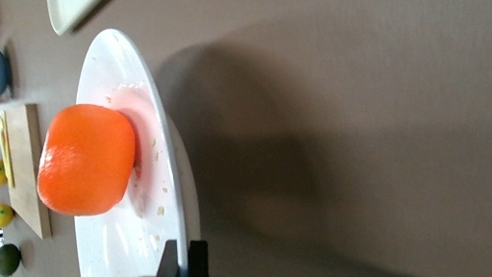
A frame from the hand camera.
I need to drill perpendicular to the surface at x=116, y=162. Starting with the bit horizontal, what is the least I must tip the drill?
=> Roughly 4 degrees
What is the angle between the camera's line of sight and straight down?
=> Roughly 48 degrees
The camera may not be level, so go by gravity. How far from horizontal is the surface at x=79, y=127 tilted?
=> Roughly 68 degrees
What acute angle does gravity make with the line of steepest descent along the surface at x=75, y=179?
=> Roughly 25 degrees
